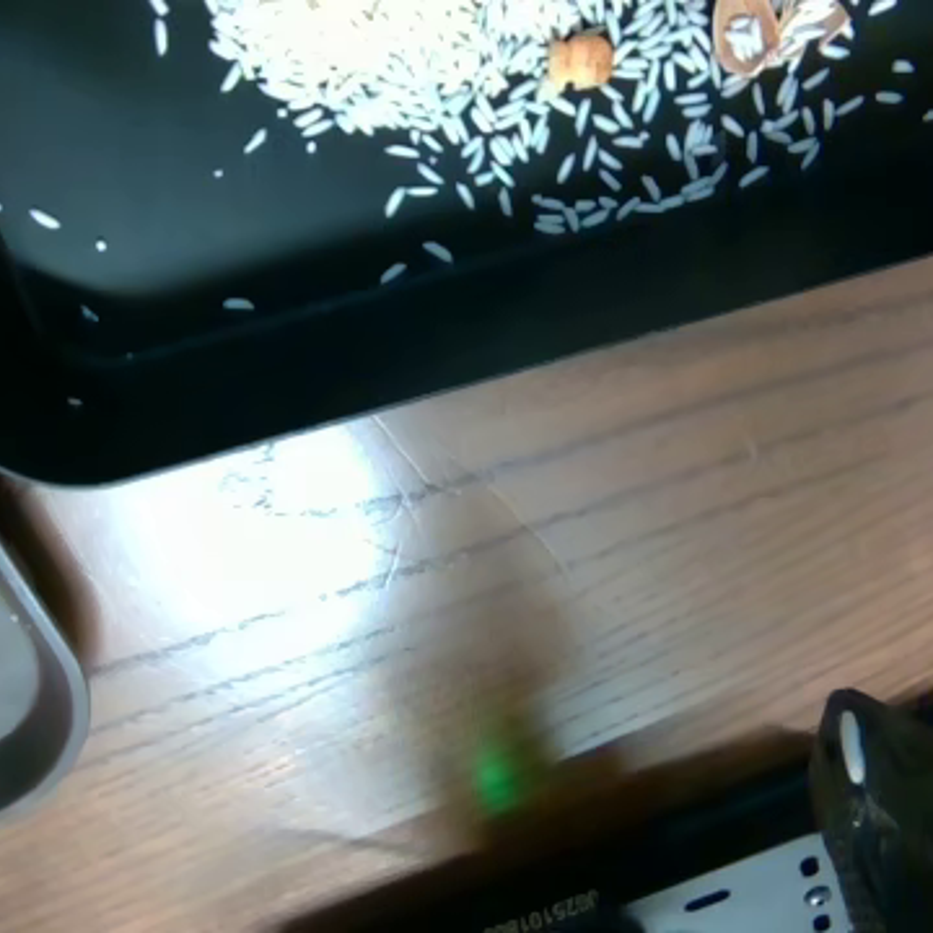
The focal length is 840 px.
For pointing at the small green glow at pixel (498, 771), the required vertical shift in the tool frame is down.
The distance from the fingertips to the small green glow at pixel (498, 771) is 20 centimetres.
